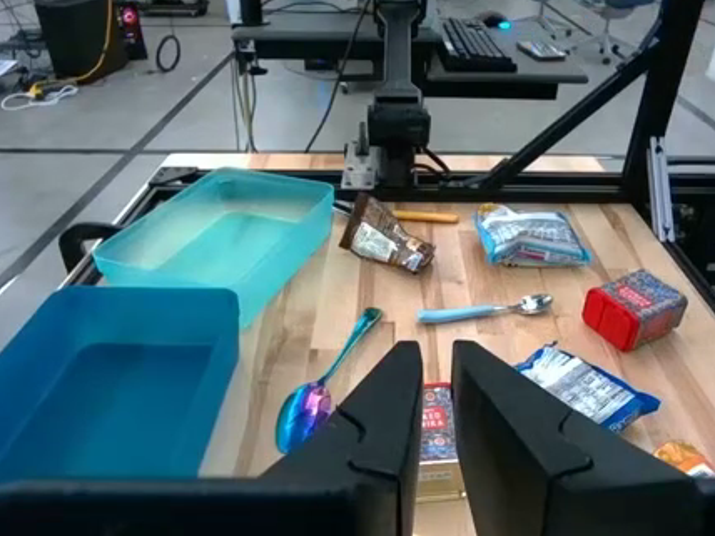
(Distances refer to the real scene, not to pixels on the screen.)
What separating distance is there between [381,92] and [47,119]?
3.697 metres

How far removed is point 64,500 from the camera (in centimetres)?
3.6

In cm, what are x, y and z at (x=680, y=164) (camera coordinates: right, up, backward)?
(53.5, 17.1, -85.9)

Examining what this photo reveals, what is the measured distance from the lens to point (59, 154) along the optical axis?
3.213 metres

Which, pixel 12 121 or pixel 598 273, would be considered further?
pixel 12 121

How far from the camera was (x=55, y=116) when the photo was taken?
373.8cm

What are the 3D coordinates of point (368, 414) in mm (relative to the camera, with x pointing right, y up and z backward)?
(2, -20, -73)

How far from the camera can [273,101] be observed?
350.3 cm

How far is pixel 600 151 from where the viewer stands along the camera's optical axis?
10.046 ft

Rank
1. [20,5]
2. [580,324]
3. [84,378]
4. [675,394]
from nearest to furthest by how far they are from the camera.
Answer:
[675,394]
[84,378]
[580,324]
[20,5]

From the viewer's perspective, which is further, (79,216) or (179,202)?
(79,216)

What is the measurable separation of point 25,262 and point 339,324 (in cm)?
219.9

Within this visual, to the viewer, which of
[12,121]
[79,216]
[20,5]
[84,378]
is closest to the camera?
[84,378]

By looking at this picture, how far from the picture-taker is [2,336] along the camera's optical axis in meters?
1.950

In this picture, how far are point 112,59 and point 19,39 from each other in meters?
0.694

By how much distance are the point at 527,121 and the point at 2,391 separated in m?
3.371

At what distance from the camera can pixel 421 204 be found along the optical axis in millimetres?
811

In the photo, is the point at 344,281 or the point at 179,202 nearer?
the point at 344,281

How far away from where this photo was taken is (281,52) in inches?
47.82

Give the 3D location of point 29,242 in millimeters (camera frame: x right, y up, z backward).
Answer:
(-1433, 110, -2439)

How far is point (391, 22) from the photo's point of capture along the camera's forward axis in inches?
33.25

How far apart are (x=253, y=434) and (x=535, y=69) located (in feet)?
3.426

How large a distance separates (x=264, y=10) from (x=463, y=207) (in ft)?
2.823
